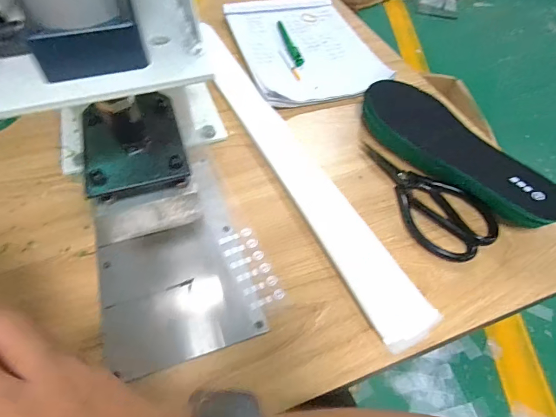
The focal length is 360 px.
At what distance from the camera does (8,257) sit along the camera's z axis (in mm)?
372

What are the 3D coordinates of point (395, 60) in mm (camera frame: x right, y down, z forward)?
(201, -254, 612)

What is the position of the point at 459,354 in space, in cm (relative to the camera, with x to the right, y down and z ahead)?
(54.2, 43.5, 106.6)

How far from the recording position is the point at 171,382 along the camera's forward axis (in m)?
0.292

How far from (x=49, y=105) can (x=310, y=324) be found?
265 mm

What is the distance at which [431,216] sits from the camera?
41.0cm

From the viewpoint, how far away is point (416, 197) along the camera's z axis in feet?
1.383

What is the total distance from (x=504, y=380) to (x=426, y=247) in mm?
946

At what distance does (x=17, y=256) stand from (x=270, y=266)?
0.867 feet

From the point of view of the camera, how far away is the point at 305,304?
0.345 metres

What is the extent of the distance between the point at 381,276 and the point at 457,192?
15.3cm

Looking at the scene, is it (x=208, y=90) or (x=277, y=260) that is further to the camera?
(x=208, y=90)

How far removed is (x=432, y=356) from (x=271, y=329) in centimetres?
93.3

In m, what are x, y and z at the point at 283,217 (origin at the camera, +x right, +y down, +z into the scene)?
(0.006, 0.010, 0.404)

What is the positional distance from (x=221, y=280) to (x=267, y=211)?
97mm

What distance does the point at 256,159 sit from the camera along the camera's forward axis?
1.506 feet

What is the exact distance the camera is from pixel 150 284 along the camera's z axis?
352mm

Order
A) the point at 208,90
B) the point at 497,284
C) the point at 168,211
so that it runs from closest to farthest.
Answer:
1. the point at 168,211
2. the point at 497,284
3. the point at 208,90

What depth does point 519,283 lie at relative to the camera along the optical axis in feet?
1.193

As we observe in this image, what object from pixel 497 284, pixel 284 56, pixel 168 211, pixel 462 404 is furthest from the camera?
pixel 462 404

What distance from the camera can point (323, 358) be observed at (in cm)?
31.4

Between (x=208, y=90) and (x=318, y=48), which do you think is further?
(x=318, y=48)

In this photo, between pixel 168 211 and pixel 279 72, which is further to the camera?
pixel 279 72
